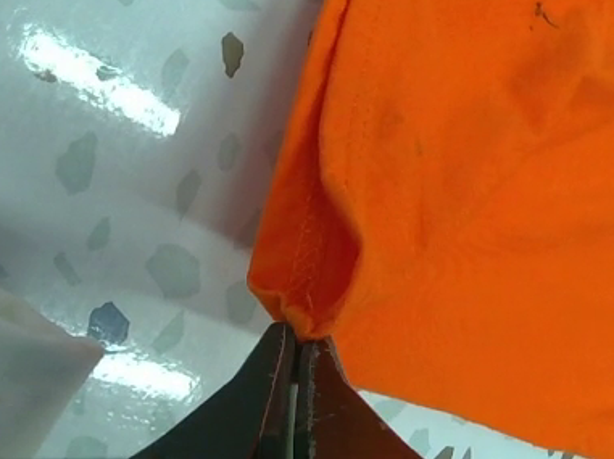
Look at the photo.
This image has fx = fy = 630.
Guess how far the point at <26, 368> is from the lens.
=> Around 13.1 centimetres
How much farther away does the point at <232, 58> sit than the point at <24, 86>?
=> Around 2.7 centimetres
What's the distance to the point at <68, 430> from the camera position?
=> Around 18.9 centimetres
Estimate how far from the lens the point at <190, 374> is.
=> Around 20.6 centimetres
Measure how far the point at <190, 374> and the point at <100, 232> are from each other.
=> Around 5.7 centimetres
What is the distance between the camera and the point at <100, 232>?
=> Around 17.9 centimetres
